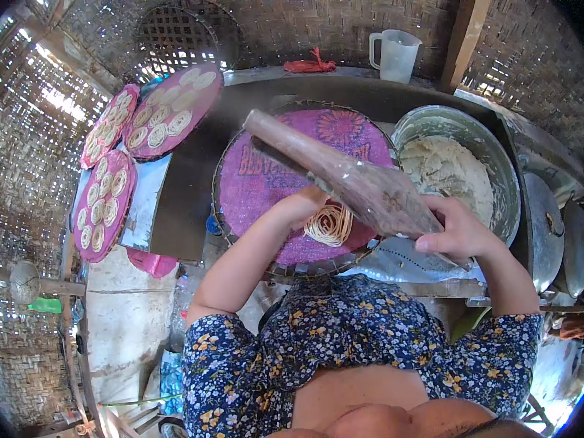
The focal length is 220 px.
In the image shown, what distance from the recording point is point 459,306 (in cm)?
99.1

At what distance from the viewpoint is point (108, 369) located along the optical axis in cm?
71.7

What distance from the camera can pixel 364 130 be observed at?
0.43m

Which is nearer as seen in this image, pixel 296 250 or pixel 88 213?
pixel 296 250

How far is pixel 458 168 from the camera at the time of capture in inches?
18.80

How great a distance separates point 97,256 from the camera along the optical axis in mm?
443

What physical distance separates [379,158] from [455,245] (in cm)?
25.7

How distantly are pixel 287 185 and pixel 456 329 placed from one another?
4.506ft

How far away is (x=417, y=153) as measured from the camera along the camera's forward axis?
0.55 metres

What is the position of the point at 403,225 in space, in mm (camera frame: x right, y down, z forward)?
(116, 6, 213)

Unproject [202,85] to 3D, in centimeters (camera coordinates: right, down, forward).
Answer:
(-24.0, -36.4, 49.6)

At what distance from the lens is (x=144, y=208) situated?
46.0cm

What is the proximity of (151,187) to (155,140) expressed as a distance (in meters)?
0.13

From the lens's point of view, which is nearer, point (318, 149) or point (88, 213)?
point (318, 149)

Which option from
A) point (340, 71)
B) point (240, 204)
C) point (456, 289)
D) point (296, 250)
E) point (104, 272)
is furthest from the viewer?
point (104, 272)

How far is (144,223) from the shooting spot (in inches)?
17.63

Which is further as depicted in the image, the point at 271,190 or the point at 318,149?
the point at 271,190

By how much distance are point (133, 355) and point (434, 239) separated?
159.0 centimetres

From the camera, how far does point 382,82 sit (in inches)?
22.87

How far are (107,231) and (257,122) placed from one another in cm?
54.5

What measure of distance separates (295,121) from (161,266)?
0.64 metres

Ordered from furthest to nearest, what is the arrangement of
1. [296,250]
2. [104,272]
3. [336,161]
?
[104,272] > [296,250] > [336,161]

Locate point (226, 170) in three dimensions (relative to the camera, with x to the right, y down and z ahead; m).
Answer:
(-0.141, -0.104, 0.464)
